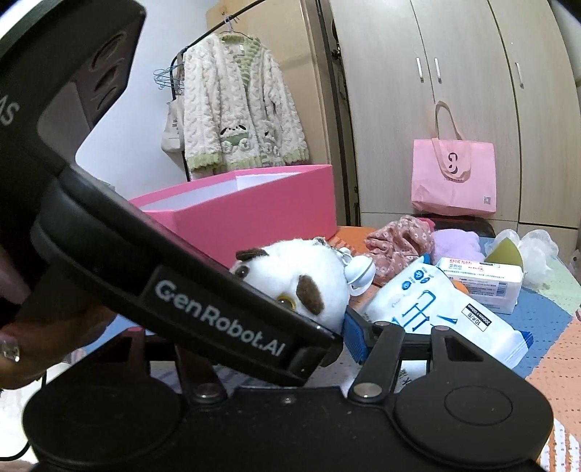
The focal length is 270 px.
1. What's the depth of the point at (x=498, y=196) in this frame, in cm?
Approximately 79.2 centimeters.
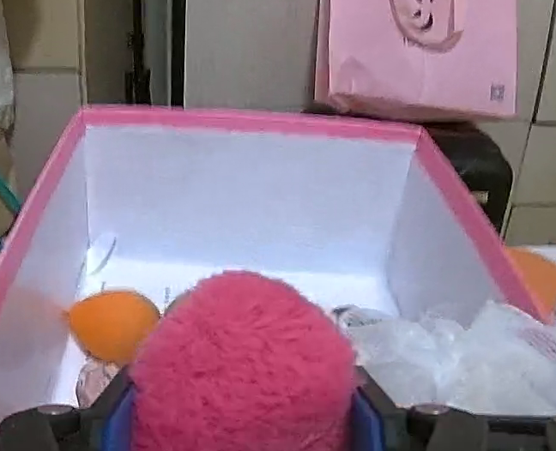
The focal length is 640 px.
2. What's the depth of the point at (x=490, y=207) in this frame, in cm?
Approximately 98.5 centimeters.
